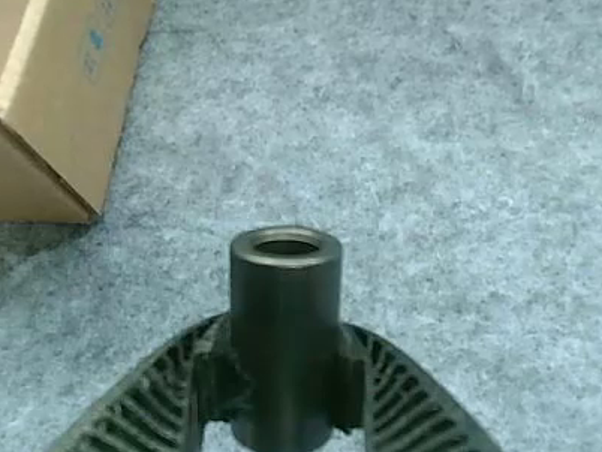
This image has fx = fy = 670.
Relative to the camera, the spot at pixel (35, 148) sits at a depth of 17.4 centimeters.
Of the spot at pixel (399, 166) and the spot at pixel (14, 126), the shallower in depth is the spot at pixel (14, 126).
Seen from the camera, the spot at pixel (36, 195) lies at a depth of 19.5 centimeters.
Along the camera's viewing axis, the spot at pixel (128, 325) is 19.2 centimeters out.
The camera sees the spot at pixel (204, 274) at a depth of 19.3 centimeters.
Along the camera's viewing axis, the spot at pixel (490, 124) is 19.4 centimeters out.
